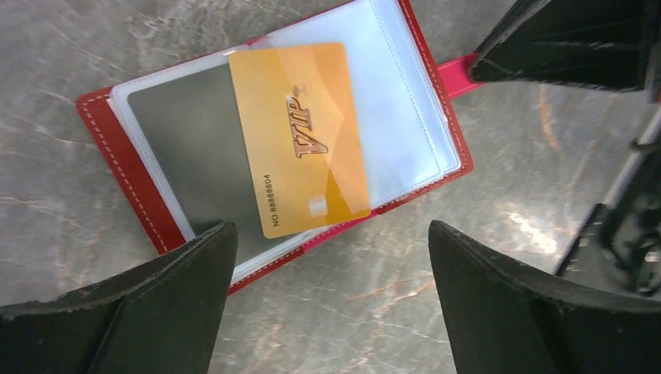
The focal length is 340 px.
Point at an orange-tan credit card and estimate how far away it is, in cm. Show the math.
Location: (290, 81)
Endpoints: (285, 47), (319, 227)
Apparent size = sqrt((319 - 285)**2 + (227 - 47)**2) = 183 px
Actual size ~ 8.3 cm
Distance = focal length * actual size / apparent size = 340 * 8.3 / 183 = 15.4 cm
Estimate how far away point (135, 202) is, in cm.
13.7
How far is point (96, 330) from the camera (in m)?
0.062
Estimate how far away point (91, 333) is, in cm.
6.1
